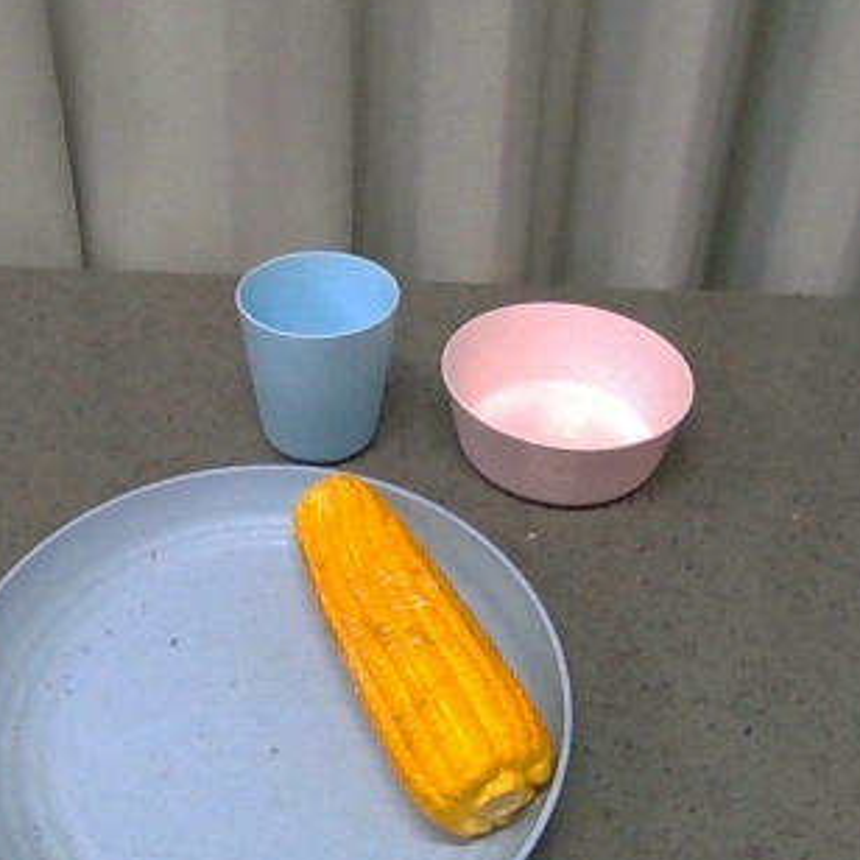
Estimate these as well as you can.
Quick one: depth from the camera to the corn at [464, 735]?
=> 35.7 cm.
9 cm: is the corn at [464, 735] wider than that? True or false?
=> False.
